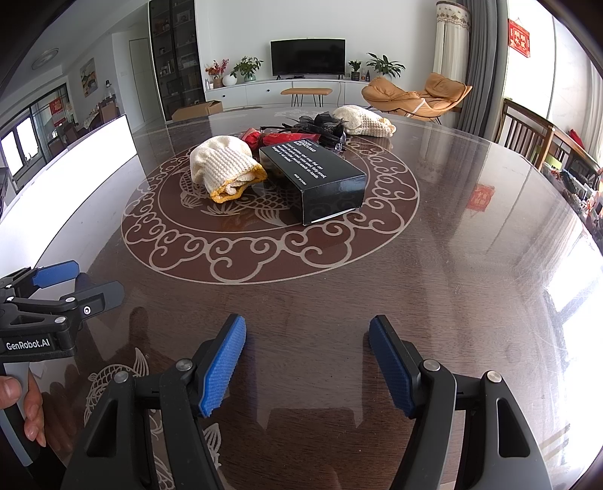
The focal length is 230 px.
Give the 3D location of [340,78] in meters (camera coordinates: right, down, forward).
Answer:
(0.409, -2.163, 2.143)

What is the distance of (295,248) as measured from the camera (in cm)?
17.2

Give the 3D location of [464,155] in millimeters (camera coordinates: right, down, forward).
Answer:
(291, -190, 323)

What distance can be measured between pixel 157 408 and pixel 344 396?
8.8 centimetres

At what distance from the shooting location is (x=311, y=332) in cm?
12.9

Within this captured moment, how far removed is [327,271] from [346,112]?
0.28 metres

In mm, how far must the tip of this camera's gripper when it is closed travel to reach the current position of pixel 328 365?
27

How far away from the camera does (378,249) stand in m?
0.17

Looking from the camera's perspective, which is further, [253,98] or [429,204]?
[253,98]

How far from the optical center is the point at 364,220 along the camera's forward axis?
7.58 inches

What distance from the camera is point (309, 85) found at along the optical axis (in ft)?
6.99

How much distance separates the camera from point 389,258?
0.539 ft

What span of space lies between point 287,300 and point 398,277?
0.08 meters

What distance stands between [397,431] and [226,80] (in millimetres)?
3342

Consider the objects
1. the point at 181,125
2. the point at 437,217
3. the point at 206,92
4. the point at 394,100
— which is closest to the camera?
the point at 437,217

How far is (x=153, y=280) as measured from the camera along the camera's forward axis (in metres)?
0.15

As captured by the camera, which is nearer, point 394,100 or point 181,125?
point 181,125

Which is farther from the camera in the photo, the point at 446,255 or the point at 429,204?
the point at 429,204

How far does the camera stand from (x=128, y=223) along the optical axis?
8.10 inches

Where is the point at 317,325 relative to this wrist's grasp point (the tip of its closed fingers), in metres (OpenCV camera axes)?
(0.005, 0.002, 0.002)

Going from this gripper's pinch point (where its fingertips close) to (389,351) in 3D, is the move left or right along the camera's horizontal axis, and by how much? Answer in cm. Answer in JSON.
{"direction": "right", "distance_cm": 3.4}

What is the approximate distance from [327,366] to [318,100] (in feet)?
8.78

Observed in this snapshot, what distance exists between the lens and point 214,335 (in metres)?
0.13

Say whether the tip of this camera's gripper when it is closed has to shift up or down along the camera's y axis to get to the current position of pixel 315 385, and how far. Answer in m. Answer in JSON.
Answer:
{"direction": "down", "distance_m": 0.029}

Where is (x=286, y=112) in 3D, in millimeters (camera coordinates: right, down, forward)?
(-46, -342, 463)

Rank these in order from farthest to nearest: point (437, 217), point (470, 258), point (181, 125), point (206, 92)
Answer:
point (206, 92), point (181, 125), point (437, 217), point (470, 258)

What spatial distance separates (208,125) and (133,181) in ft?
0.82
